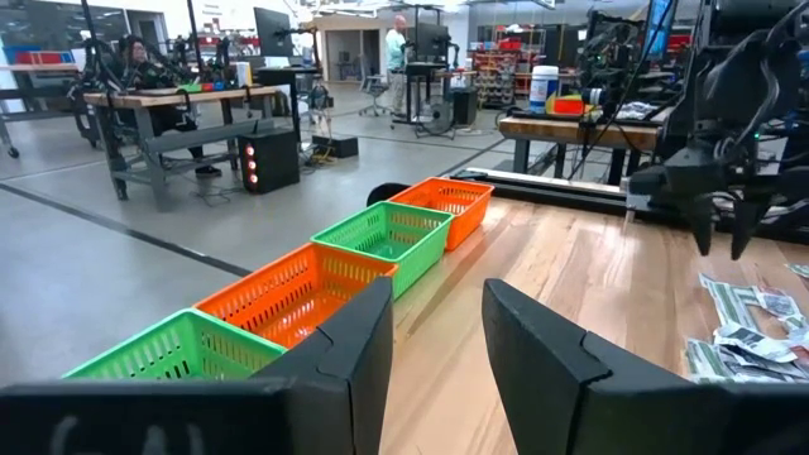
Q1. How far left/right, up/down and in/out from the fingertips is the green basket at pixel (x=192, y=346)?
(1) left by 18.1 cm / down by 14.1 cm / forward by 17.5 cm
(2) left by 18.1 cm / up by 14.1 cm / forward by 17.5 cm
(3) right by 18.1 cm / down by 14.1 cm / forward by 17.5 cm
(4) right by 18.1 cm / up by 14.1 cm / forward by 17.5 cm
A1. 1

